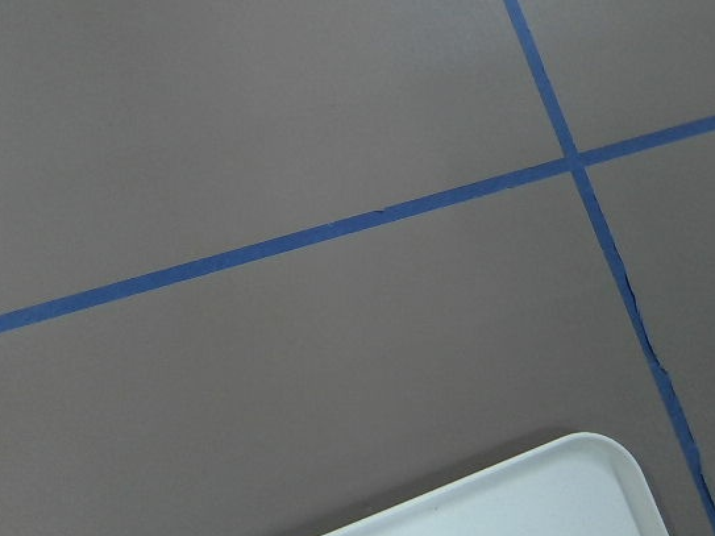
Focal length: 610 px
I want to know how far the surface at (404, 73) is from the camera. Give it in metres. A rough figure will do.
The depth is 0.40 metres.
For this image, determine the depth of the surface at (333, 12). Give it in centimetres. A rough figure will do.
41 centimetres, roughly.
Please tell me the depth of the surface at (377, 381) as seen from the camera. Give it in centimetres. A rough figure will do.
The surface at (377, 381) sits about 36 centimetres away.
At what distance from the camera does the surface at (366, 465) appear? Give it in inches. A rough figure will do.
Roughly 14 inches from the viewpoint.
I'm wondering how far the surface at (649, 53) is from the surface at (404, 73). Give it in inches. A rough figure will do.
Around 7 inches, point to point.
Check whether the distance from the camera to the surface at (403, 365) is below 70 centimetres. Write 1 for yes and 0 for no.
1
